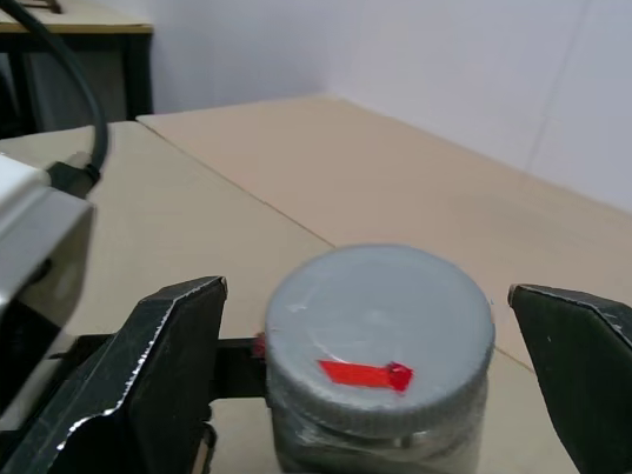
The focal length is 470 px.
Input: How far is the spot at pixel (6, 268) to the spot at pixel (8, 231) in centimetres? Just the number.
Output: 0.9
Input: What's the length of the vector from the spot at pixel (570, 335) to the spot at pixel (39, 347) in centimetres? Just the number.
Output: 11.6
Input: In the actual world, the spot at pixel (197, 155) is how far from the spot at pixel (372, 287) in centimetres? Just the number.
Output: 50.3
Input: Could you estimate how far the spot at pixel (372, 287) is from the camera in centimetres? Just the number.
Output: 9.7
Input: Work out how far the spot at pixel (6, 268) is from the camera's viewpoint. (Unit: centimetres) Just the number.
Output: 9.0
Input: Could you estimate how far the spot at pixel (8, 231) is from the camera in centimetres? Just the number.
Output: 9.5
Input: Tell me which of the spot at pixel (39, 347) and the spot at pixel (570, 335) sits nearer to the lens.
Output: spot at pixel (570, 335)
